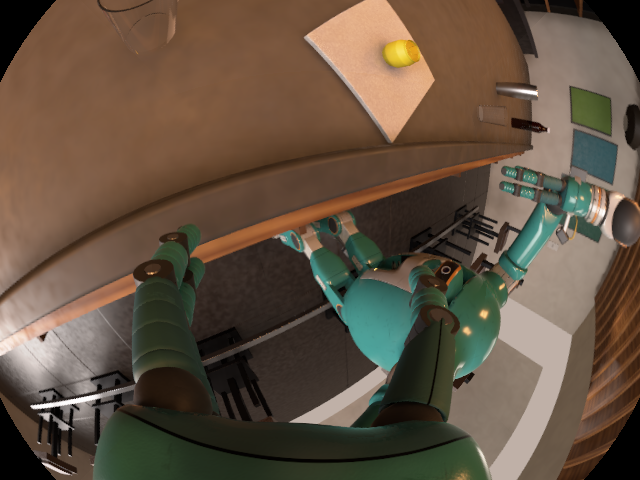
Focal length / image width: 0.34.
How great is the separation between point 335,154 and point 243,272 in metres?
1.203

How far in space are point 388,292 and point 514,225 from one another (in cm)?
454.3

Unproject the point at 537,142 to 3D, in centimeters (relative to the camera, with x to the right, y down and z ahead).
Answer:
(381.3, -170.9, 208.3)

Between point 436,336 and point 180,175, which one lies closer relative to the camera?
point 436,336

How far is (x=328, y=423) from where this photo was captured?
3.214 metres

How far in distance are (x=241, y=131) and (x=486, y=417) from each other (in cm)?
565.9

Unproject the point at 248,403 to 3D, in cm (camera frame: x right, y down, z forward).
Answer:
(-80.8, 184.7, 184.5)

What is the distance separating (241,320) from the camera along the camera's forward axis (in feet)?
4.655

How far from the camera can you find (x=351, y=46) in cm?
21.8

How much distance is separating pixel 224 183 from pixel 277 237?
1049mm

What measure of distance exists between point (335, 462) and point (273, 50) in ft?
1.034

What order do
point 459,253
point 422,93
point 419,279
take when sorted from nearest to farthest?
point 419,279 → point 422,93 → point 459,253

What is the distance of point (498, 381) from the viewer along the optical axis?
2.969m

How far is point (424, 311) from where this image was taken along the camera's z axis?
81 mm

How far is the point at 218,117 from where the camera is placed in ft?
0.628

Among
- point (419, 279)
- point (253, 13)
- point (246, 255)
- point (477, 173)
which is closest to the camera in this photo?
point (419, 279)

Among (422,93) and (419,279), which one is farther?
(422,93)

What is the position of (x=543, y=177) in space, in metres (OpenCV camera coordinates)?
(0.308, -0.086, 0.171)

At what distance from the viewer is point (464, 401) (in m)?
2.924

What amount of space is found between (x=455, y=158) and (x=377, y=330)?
0.464 metres

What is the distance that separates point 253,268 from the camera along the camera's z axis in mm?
1329

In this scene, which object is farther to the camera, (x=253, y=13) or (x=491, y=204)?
(x=491, y=204)

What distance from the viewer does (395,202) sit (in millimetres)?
1838
